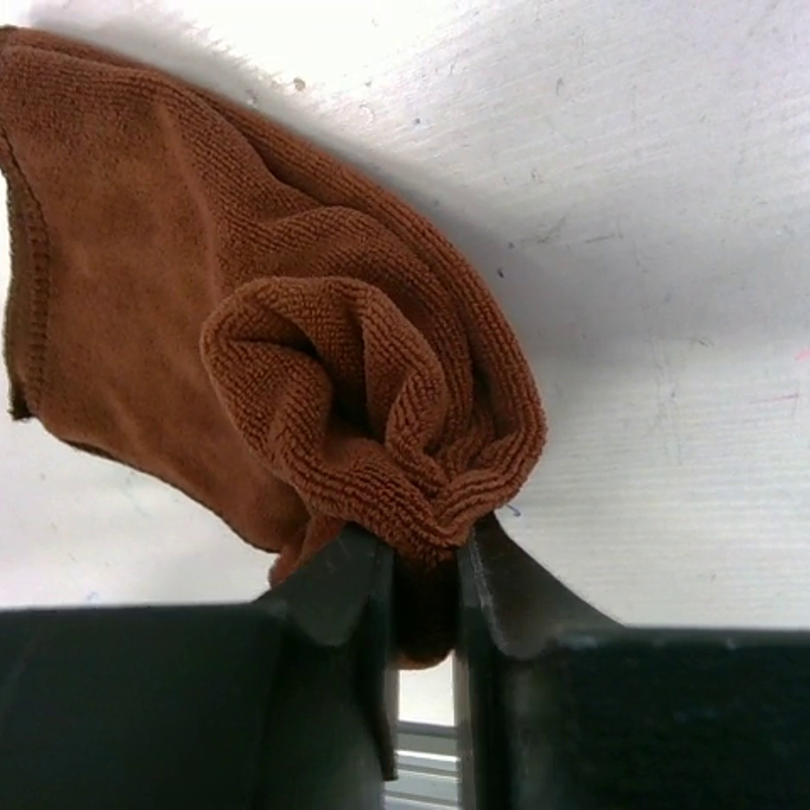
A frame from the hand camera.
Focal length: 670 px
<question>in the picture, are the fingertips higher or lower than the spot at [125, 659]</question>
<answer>higher</answer>
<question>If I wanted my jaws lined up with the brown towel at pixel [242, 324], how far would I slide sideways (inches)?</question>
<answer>1.4 inches to the left</answer>
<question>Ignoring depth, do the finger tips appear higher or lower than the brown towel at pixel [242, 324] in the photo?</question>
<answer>lower</answer>
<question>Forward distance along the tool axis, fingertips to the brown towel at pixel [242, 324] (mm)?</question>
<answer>17 millimetres</answer>
